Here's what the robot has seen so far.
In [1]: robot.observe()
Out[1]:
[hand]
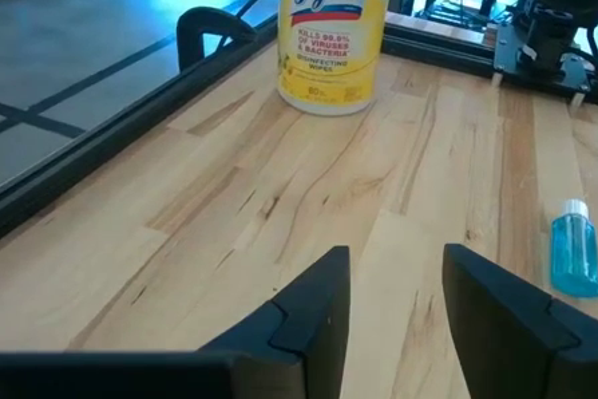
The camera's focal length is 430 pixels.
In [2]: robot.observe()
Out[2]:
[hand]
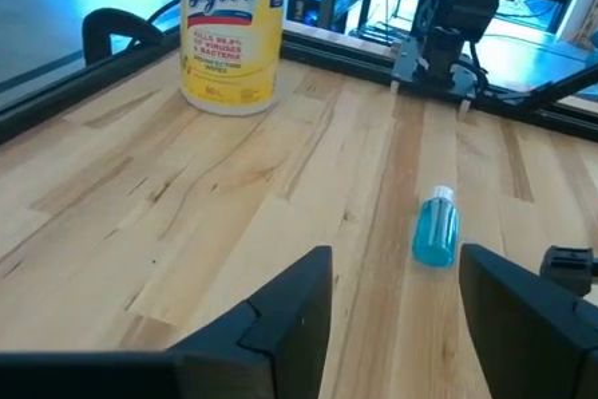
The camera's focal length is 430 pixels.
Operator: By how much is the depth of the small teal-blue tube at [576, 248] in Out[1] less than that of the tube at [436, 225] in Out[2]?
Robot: 5 cm
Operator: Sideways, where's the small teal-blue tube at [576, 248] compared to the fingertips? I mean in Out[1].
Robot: right: 15 cm
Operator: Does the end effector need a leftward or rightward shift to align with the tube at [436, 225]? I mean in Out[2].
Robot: right
